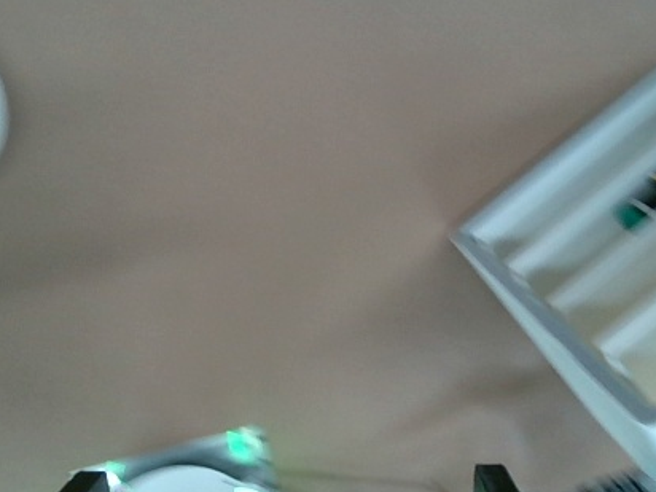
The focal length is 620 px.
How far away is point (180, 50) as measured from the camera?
477mm

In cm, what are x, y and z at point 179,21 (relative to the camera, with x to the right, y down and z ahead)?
(-11.3, -17.0, 46.7)

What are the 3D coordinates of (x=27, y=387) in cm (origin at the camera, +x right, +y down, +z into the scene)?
(-28.2, 13.3, 57.8)

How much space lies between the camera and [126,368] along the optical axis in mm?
593

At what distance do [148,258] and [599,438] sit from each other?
0.627 meters

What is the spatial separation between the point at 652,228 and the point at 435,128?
0.198 meters

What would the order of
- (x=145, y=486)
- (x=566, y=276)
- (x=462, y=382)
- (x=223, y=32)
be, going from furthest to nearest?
(x=462, y=382), (x=145, y=486), (x=566, y=276), (x=223, y=32)

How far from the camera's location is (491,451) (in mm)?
767

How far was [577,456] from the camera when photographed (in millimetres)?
811

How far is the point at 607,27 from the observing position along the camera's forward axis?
549mm

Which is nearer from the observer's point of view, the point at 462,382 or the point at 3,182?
the point at 3,182

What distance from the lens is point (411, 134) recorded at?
21.75 inches

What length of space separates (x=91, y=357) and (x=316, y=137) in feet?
0.962

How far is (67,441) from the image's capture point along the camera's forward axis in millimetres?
615

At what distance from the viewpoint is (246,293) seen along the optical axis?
0.587m

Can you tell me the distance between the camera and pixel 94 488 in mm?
141

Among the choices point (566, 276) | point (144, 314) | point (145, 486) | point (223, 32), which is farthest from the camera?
point (145, 486)

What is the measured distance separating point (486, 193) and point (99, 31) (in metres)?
0.369

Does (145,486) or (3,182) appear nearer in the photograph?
(3,182)

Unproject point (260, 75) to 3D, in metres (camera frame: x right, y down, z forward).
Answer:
(-0.055, -0.138, 0.499)

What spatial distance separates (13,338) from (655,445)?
515 mm

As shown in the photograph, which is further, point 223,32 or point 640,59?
point 640,59

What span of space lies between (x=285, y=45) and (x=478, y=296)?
1.080ft
